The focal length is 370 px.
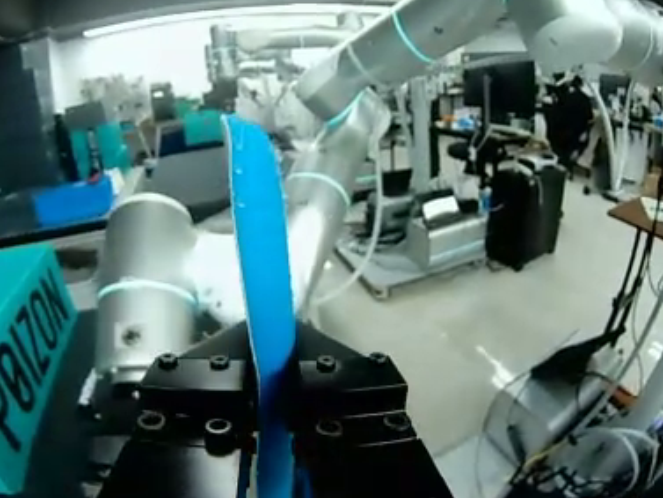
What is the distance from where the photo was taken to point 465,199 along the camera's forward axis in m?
2.053

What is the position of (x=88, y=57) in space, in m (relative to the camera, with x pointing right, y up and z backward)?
(-2.975, 2.326, -3.436)

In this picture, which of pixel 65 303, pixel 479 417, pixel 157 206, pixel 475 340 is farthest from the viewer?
pixel 475 340

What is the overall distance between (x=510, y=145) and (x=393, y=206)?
841 millimetres

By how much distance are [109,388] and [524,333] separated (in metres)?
1.714

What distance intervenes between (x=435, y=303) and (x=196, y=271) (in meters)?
1.665

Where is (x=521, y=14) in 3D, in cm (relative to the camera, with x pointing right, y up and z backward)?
(22.0, 23.7, -30.7)

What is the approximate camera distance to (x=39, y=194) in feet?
3.708

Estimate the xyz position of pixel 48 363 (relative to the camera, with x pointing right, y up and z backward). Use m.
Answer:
(-0.394, -0.186, -0.406)

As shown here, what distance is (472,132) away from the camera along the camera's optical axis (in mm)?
2128

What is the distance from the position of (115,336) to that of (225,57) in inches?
50.24

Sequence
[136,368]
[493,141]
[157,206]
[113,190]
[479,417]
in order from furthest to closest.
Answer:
[493,141]
[113,190]
[479,417]
[157,206]
[136,368]

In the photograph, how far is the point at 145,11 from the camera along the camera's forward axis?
3.264 meters

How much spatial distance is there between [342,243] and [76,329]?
6.354 ft

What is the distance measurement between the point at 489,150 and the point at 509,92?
37.5cm

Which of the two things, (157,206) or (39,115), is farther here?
(39,115)

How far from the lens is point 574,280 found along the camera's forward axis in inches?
72.45

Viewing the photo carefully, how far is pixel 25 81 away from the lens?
44.05 inches

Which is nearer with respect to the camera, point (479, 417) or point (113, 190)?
point (479, 417)

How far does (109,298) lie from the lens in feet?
0.941

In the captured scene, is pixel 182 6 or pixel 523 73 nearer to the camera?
pixel 523 73

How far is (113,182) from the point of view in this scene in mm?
1382

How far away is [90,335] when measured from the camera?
0.522 meters
